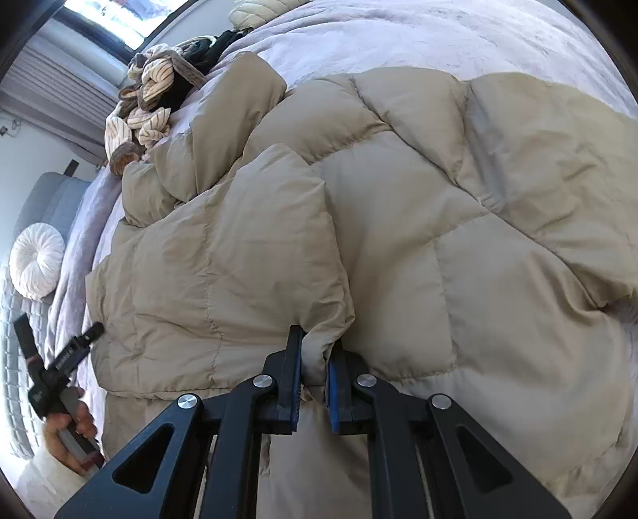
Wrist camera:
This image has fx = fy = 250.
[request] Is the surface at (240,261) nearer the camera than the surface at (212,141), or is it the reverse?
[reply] The surface at (240,261).
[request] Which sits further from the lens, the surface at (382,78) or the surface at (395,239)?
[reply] The surface at (382,78).
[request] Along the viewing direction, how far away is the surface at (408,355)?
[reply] 0.083 m.
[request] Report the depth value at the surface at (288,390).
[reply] 0.074 m.
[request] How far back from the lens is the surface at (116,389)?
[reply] 0.175 m.
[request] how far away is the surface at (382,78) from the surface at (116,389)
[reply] 0.369 m.
